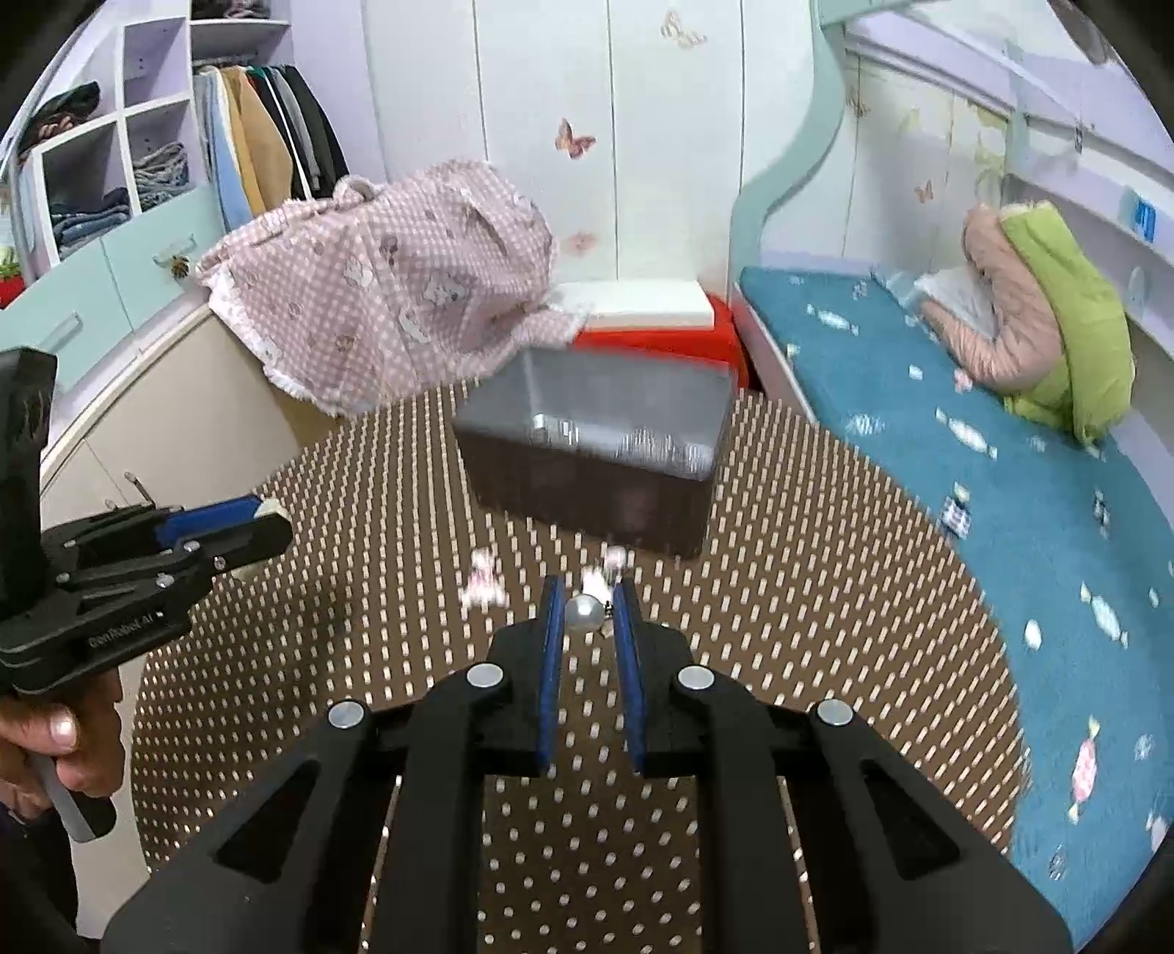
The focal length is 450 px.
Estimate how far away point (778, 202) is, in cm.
116.3
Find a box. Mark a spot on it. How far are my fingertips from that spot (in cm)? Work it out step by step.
Where the fingertips would meet: pixel (590, 602), depth ~ 12.9 cm
Box: pixel (605, 445), depth ~ 21.4 cm
Forward = object depth - fingertip depth = 21.4 - 12.9 = 8.5 cm
Right of the fingertips ~ 0.8 cm
Down from the fingertips ~ -5.2 cm
Distance = sqrt(forward**2 + right**2 + down**2) = sqrt(8.5**2 + 0.8**2 + (-5.2)**2) = 10.0 cm
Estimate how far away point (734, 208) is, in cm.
120.8
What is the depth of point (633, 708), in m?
0.070
